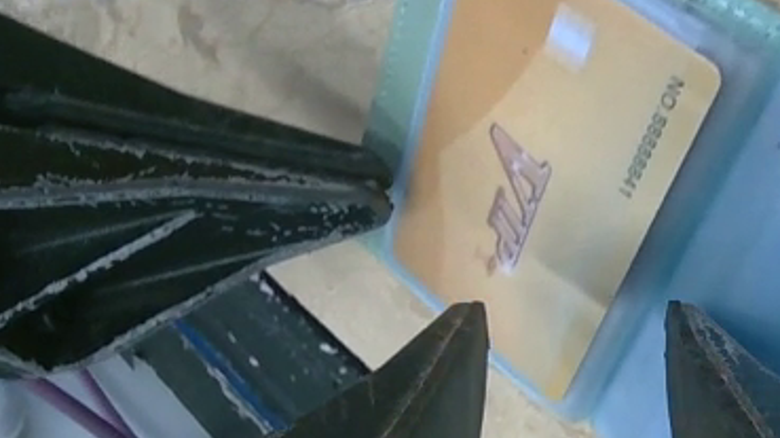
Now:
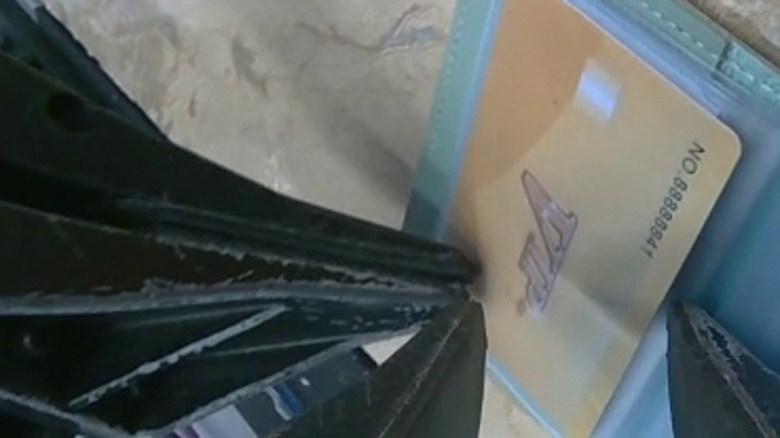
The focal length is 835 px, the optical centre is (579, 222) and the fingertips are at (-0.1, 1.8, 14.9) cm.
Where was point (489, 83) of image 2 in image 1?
[453, 35]
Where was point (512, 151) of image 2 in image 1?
[479, 105]
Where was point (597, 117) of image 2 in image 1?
[570, 62]
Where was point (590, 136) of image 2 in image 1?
[563, 81]
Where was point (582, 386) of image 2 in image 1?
[556, 342]
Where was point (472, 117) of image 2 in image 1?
[435, 71]
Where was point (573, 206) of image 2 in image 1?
[547, 155]
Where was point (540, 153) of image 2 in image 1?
[509, 104]
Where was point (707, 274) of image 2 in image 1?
[691, 201]
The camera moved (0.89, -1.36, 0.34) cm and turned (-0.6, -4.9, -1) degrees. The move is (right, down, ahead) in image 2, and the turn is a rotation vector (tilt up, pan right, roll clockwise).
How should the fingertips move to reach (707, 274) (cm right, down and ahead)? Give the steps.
Match in image 1: (691, 201)
Lens distortion: small
Corrected for the turn = (691, 201) rotated by (0.6, 4.9, 1) degrees = (765, 194)
Disparity in y = 194 - 274 = -80 px
Pixels from centre = 194 - 222 = -28 px
Depth = (focal length * move down - pixels from centre * move ahead) / disparity = (835 * (-1.36) - (-28) * 0.34) / (-80) = (-1135.6 - (-9.52)) / (-80) = -1126.08 / (-80) = 14.1 cm
Right of the camera = (x - centre x) * depth / focal length = (707 - 579) * 14.1 / 835 = 2.2 cm
Down from the camera = (y - centre y) * depth / focal length = (274 - 222) * 14.1 / 835 = 0.9 cm
From the fingertips = (right, down, depth) - fingertips = (2.2, 0.9, 14.1) - (-0.1, 1.8, 14.9) = (2.3, -0.9, -0.8) cm
Between the fingers? maybe
